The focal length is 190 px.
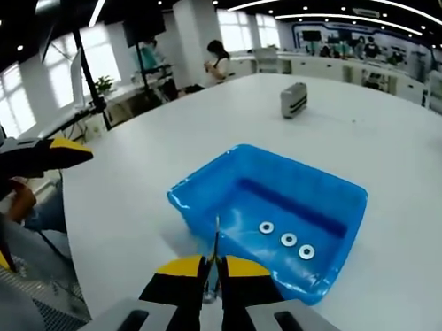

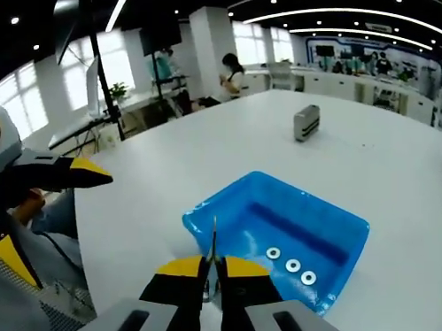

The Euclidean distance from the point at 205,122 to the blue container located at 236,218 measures forty-eight centimetres.
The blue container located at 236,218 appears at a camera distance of twenty-four centimetres.
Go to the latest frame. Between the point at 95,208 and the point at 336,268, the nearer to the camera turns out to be the point at 336,268.
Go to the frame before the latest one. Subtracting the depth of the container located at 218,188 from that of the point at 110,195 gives five centimetres.
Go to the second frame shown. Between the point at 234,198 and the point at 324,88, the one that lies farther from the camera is the point at 324,88.
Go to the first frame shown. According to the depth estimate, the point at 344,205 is sixteen centimetres from the camera.
